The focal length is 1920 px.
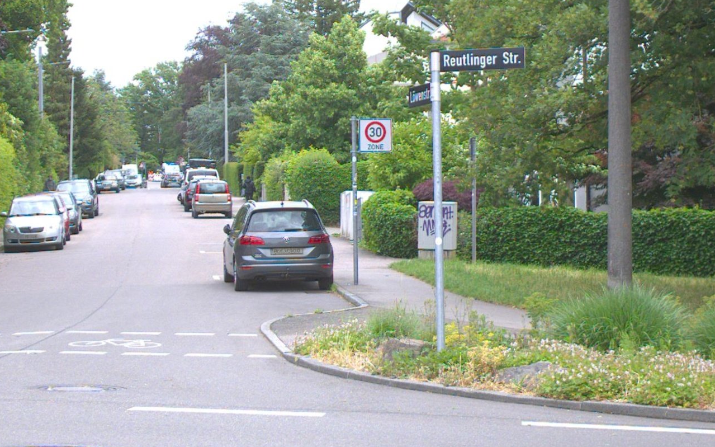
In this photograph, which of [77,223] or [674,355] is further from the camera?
[77,223]

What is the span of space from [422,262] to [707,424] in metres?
24.1

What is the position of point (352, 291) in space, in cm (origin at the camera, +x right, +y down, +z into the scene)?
(-9, 116, 3306)

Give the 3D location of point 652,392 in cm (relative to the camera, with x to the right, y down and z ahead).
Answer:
(238, 135, 1552)

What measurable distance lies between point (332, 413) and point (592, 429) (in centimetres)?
201

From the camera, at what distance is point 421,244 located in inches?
1734

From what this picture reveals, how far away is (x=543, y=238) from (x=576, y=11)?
44.3 ft

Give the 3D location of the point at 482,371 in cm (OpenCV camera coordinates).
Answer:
(111, 131, 1714)

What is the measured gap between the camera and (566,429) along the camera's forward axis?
1429cm

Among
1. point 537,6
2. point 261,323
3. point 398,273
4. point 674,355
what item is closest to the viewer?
point 674,355

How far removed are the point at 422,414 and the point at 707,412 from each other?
2249 mm

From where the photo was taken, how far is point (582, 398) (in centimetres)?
1589

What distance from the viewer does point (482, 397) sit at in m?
16.6

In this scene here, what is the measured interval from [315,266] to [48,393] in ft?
56.5

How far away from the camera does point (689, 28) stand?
98.6ft

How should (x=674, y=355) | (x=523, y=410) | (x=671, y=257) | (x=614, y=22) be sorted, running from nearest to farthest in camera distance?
(x=523, y=410) < (x=674, y=355) < (x=614, y=22) < (x=671, y=257)

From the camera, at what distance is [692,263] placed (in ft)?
138

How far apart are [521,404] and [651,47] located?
44.1ft

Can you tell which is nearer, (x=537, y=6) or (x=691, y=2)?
(x=691, y=2)

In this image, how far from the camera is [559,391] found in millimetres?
16114

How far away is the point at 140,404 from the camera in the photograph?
15.2 m

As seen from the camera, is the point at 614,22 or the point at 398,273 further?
the point at 398,273

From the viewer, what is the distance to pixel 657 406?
608 inches
